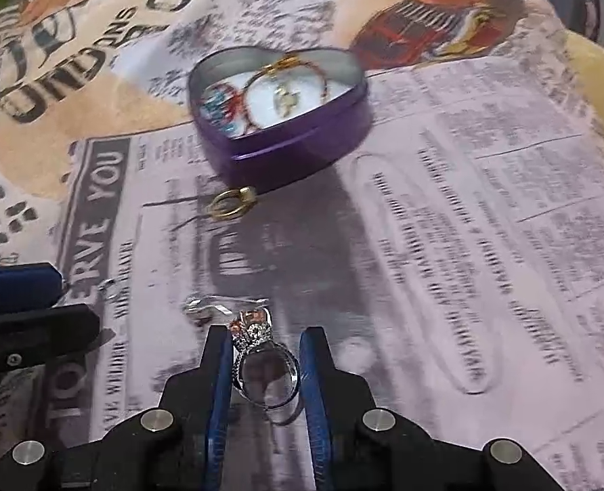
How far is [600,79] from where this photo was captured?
0.342 m

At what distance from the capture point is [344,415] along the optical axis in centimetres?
8.3

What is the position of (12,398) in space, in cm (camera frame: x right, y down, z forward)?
(-10.4, 5.7, 11.8)

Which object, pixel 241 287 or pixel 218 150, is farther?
pixel 218 150

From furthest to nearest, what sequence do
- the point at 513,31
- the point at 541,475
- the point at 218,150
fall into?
the point at 513,31, the point at 218,150, the point at 541,475

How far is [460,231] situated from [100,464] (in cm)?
15.8

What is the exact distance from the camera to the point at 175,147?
229 mm

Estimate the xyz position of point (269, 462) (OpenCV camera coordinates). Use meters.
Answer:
(-0.009, 0.067, 0.116)

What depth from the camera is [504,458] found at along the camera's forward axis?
0.066 metres

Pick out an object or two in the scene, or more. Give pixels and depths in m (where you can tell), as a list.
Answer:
- blanket (510, 231): 0.171 m
- gold ring (233, 202)
- tin (294, 143): 0.188 m
- stone-set ring (263, 363)

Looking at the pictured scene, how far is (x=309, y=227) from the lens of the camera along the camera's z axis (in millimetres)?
180

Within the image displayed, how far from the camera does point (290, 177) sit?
20.0 centimetres

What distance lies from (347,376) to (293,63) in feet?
0.620

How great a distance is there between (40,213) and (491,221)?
0.214m

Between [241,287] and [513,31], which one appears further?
[513,31]

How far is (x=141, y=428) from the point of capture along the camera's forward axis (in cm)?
7.3

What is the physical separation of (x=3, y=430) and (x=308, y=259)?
0.135 meters

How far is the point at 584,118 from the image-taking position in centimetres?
23.4
